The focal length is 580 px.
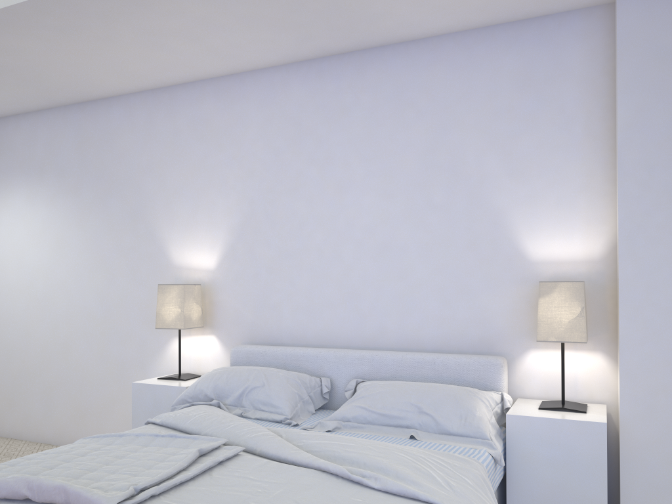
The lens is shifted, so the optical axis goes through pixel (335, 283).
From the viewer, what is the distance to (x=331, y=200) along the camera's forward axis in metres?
3.36

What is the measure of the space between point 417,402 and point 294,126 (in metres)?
1.80

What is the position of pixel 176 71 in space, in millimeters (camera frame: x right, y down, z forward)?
(-989, -1312, 3597)

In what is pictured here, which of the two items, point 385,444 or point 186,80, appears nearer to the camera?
point 385,444

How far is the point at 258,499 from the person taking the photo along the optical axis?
174cm

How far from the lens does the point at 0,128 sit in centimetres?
456

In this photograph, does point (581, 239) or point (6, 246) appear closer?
point (581, 239)

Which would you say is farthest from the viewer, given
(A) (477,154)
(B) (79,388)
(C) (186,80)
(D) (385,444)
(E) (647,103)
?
(B) (79,388)

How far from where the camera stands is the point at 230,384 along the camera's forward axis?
3.05 meters

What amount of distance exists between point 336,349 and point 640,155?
1742mm

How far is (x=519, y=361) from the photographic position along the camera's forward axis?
2919 millimetres

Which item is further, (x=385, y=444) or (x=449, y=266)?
(x=449, y=266)

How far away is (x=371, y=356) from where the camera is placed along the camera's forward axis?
307 centimetres

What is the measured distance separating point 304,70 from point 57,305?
250 centimetres

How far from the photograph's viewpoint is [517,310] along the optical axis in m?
2.92

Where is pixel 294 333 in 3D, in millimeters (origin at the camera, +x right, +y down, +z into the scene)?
(-248, 296, 3457)

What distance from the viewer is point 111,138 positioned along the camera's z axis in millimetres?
4077

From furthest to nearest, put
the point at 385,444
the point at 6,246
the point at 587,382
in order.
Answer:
the point at 6,246 > the point at 587,382 > the point at 385,444

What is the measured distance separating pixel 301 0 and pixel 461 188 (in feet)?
3.95

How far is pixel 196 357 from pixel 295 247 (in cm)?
101

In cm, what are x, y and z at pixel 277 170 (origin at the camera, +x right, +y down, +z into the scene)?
(-35, -68, 351)

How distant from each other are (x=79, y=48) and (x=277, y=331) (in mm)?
1952

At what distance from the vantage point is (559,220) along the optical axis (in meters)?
2.84
